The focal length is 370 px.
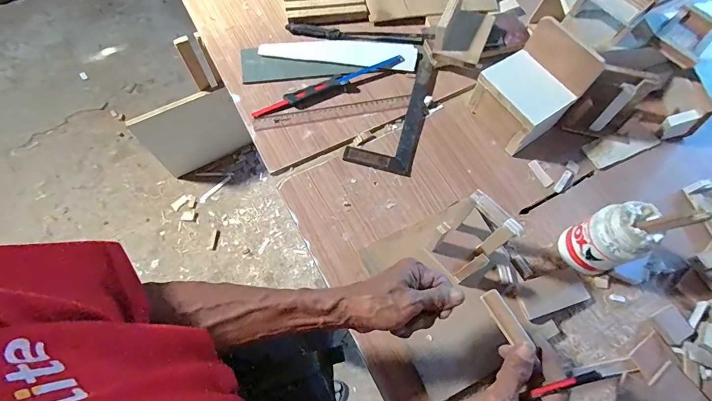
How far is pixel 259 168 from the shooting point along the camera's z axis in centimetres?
144.7

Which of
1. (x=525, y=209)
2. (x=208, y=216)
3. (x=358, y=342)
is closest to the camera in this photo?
(x=358, y=342)

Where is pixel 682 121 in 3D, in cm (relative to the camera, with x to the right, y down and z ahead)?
(57.6, -14.0, 65.0)

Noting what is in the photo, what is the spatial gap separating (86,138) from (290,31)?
1298mm

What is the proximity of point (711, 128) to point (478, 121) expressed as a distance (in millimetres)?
447

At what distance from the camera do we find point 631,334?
1.793 ft

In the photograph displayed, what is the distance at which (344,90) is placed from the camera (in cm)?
70.2

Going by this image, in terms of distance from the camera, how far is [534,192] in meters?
0.64

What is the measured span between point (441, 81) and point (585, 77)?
24.2 cm

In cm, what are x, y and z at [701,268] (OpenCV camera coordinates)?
(54.0, 10.5, 57.5)

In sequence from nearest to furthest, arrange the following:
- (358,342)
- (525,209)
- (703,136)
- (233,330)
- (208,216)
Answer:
1. (233,330)
2. (358,342)
3. (525,209)
4. (703,136)
5. (208,216)

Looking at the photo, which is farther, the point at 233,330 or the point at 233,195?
the point at 233,195

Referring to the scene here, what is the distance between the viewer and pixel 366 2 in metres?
0.78

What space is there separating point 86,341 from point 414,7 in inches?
30.88

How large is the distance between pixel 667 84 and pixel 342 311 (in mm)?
770

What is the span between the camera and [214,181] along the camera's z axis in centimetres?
147.0

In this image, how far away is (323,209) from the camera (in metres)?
0.61

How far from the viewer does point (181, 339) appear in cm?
29.6

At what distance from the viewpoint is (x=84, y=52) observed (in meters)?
1.74

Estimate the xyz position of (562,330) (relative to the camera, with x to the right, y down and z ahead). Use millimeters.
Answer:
(305, 192, 545)

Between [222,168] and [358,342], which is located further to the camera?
[222,168]

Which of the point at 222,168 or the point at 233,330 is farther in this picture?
the point at 222,168

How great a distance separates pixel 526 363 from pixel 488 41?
24.55 inches
